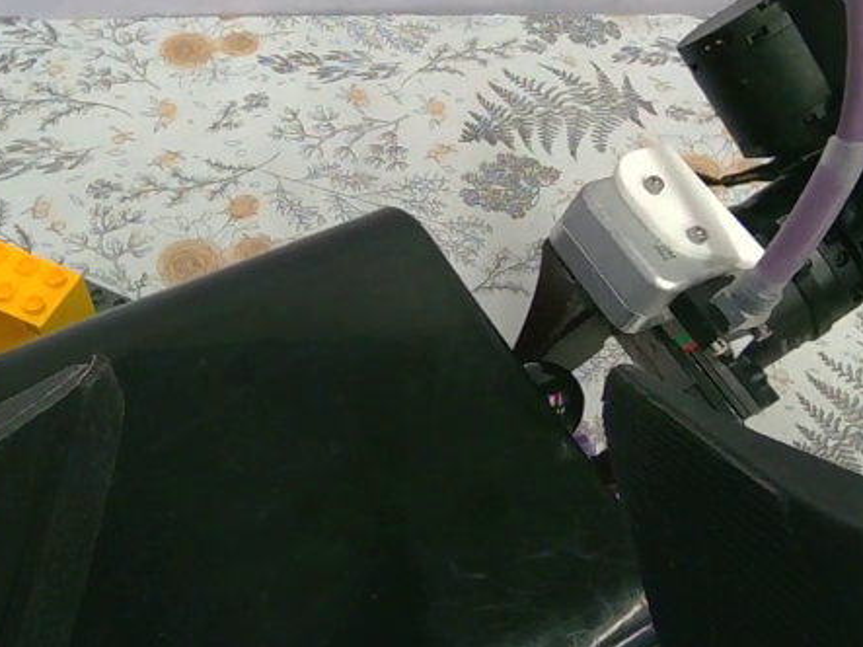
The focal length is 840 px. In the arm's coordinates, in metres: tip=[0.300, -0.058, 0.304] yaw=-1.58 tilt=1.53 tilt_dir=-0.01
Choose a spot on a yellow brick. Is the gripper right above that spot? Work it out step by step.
Yellow brick: pixel (10, 297)
Where the gripper would land: (334, 572)
Error right in the picture: about -0.145 m
Error up in the picture: about 0.139 m
Picture right, in the arm's axes = (cos(yaw), sin(yaw)) = (cos(-1.58), sin(-1.58)) = (-0.009, -1.000)
Picture up, in the arm's axes = (-sin(yaw), cos(yaw)) = (1.000, -0.009)
Move = error right * picture right + error up * picture up = -0.145 * (-0.009, -1.000) + 0.139 * (1.000, -0.009) = (0.140, 0.144) m
Goal = tip + move = (0.300, -0.058) + (0.140, 0.144) = (0.440, 0.086) m
Length of the move = sqrt(0.140^2 + 0.144^2) = 0.201 m
Lined up (within 0.02 m)? 0.201 >= 0.02, so no
